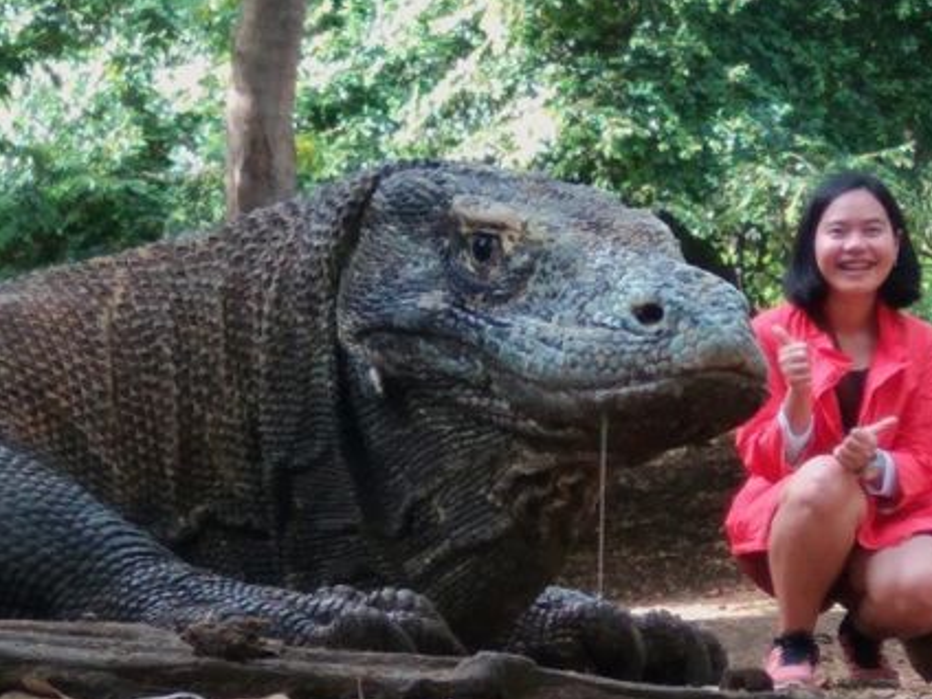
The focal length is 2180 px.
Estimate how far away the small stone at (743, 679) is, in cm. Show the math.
Edge pixels: (720, 684), (773, 684)
Physical span ≈ 9.3 cm
Apparent span = 773 − 720 = 53 px
Distance from the camera = focal length × physical span / apparent span = 2180 × 9.3 / 53 = 382.5 cm
